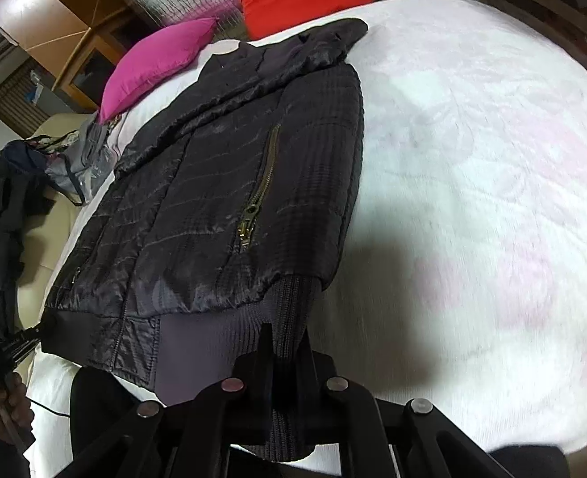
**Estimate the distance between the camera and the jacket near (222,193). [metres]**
0.232 m or so.

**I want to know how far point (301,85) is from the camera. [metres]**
0.267 m.

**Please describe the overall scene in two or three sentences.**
A black quilted jacket with zippered details is laid out on a bed covered with a pale, fluffy blanket. Bright pink and red cushions lie toward the far edge of the bed, and clothing or fabric items are piled on the left. A dark gripper reaches in from the bottom of the view, at the lower edge of the jacket.

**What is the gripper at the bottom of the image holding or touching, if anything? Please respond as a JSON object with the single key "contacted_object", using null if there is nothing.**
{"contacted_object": "black garment"}

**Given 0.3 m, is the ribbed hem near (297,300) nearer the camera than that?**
Yes.

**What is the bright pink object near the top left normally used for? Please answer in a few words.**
Supporting or cushioning the body

